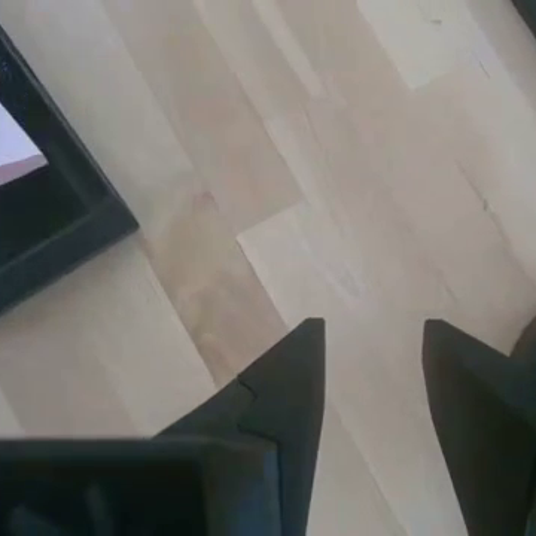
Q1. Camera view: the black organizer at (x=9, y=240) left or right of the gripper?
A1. left

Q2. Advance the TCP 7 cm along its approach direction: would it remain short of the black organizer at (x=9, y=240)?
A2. Yep.

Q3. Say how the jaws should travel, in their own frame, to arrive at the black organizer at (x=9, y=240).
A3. Left by 18.3 cm, down by 2.1 cm, forward by 14.8 cm.

